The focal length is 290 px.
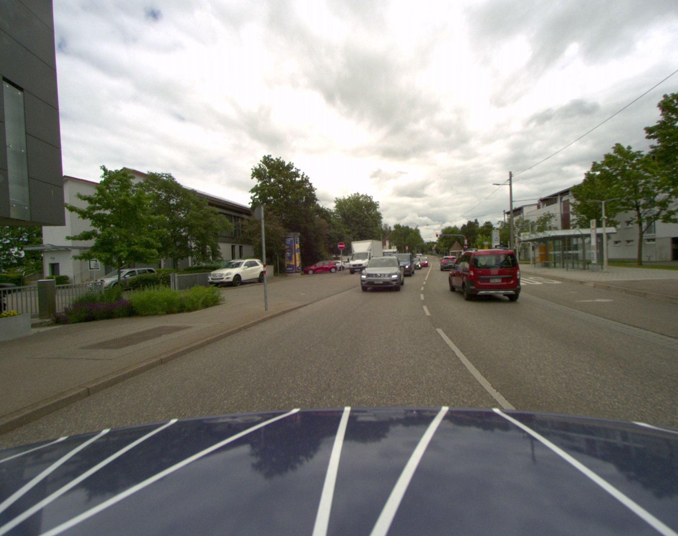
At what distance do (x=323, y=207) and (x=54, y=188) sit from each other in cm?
3776

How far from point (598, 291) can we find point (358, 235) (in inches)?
2218

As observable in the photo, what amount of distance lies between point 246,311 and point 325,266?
23866mm

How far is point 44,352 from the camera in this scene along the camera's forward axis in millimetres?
5919

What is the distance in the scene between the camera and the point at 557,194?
46.0 metres

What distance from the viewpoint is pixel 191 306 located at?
9471 millimetres

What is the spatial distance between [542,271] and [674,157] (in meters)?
10.5

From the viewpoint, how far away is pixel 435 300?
34.3 feet

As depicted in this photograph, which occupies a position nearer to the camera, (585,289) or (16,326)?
(16,326)

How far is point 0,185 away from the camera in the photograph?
6613mm

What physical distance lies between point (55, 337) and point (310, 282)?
47.6ft

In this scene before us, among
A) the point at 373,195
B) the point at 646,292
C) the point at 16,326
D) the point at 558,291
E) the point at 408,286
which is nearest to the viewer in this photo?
the point at 16,326

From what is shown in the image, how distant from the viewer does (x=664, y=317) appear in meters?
6.71

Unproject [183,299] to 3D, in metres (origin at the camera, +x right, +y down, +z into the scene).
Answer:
(-5.13, 1.03, 9.81)

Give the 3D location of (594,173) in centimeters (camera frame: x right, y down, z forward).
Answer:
(2682, -993, 2924)

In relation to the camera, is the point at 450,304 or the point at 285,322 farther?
the point at 450,304

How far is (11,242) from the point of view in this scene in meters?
41.9

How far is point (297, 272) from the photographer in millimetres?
27689

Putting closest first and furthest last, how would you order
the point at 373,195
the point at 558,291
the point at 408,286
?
the point at 558,291 → the point at 408,286 → the point at 373,195

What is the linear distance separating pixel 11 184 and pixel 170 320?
4.74 metres

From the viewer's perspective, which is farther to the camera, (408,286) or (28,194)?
(408,286)

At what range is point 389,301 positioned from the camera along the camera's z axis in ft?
35.3

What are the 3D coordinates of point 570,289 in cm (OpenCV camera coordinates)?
(978, 88, 1186)
